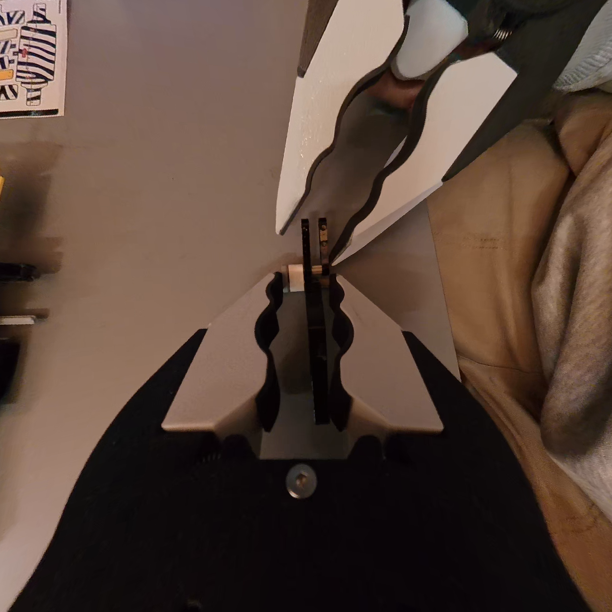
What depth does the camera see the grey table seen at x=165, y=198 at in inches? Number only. 6.3
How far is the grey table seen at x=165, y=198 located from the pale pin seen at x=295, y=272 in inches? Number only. 3.8
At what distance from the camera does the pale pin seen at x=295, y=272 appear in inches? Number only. 5.6
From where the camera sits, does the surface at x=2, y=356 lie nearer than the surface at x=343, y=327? no
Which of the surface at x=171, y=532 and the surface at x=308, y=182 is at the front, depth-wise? surface at x=171, y=532
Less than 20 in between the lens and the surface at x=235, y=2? yes
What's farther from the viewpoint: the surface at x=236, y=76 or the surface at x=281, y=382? surface at x=236, y=76
